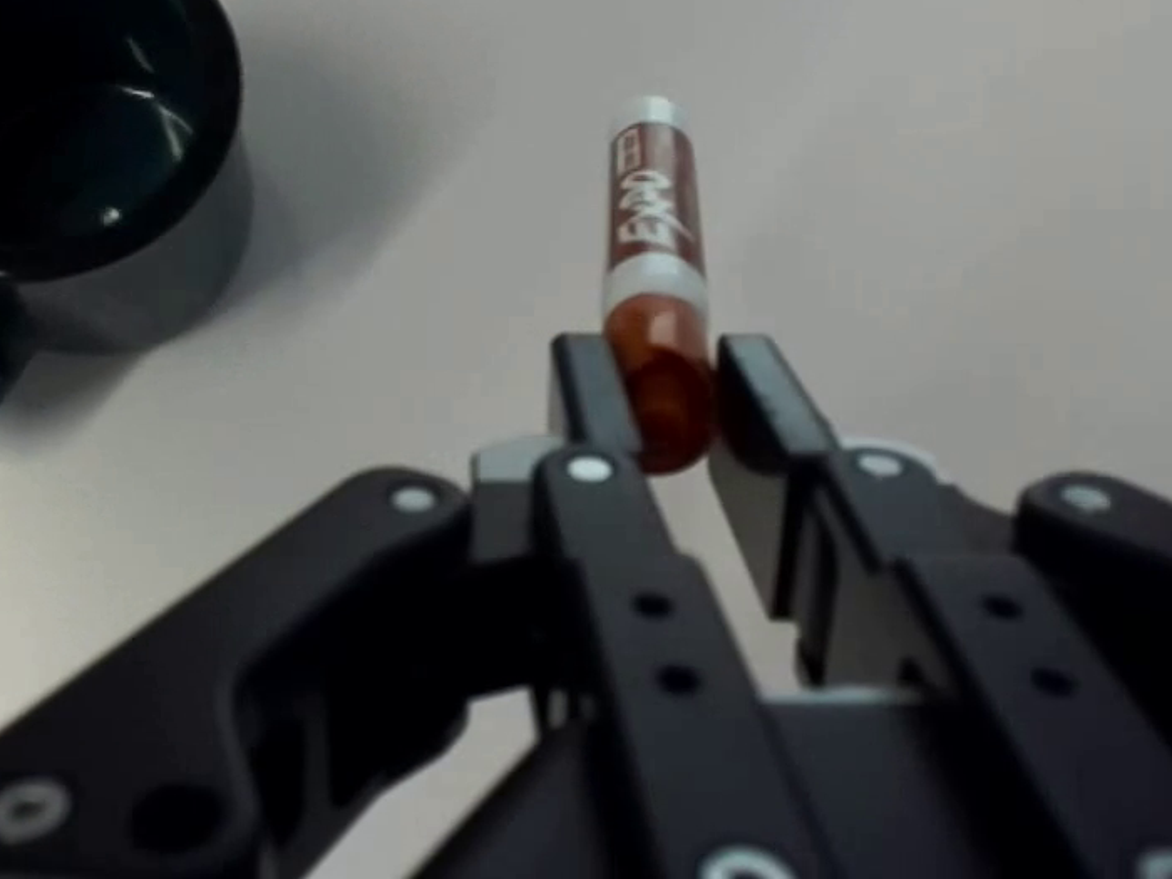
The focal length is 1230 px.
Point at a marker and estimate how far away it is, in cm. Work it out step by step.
Position in the image: (653, 210)
Edge pixels: (604, 288), (708, 282)
Apparent size = √((708 - 604)² + (288 - 282)²) = 104 px
Real size ≈ 1.5 cm
Distance = focal length · real size / apparent size = 1230 · 1.5 / 104 = 17.7 cm
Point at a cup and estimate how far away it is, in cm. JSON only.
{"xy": [158, 241], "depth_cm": 28.9}
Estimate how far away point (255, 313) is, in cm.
38.4
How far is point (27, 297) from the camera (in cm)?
30.2
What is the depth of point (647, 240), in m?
0.182
